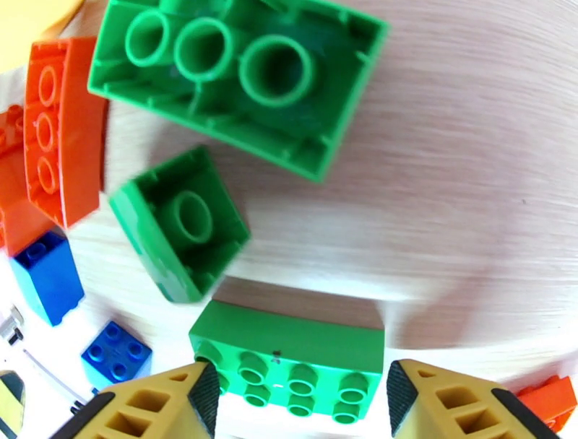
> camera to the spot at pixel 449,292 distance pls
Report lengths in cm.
8.3
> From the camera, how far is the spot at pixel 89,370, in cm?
11.6
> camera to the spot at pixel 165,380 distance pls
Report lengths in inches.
2.9
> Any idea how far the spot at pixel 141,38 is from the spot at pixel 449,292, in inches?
4.3
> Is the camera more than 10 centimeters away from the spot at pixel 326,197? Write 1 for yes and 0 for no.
0
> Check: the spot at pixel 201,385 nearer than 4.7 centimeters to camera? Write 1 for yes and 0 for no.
0
